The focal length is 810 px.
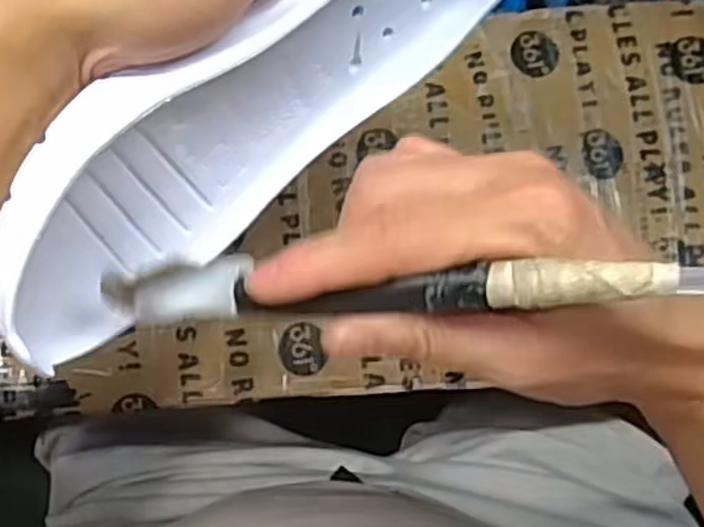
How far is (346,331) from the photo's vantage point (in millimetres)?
264

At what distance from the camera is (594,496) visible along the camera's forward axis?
60.9cm

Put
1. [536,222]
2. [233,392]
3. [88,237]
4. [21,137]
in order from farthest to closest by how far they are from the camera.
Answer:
[233,392]
[88,237]
[21,137]
[536,222]

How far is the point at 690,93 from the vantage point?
0.591 metres

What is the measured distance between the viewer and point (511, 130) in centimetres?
56.8

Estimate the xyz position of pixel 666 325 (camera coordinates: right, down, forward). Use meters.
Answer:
(0.097, 0.020, 0.272)

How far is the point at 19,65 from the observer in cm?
25.6

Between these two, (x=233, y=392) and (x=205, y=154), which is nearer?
(x=205, y=154)

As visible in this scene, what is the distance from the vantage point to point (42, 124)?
0.904 ft

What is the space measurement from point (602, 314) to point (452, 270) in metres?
0.048

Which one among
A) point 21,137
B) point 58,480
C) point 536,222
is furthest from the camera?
point 58,480

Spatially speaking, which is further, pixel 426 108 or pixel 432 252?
pixel 426 108

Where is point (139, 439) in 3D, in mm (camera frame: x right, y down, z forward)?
(-168, 140, 621)

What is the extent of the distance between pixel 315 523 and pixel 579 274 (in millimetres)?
238

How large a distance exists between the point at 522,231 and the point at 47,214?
0.155m

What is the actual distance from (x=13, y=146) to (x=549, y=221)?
7.10 inches

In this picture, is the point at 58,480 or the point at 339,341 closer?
the point at 339,341

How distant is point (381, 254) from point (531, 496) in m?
0.406

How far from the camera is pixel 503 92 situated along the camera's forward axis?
0.571 m

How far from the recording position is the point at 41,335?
11.28 inches

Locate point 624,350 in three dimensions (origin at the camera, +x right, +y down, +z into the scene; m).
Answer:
(0.083, 0.027, 0.269)

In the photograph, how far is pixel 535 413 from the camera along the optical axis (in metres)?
0.680

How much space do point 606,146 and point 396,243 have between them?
0.363 metres
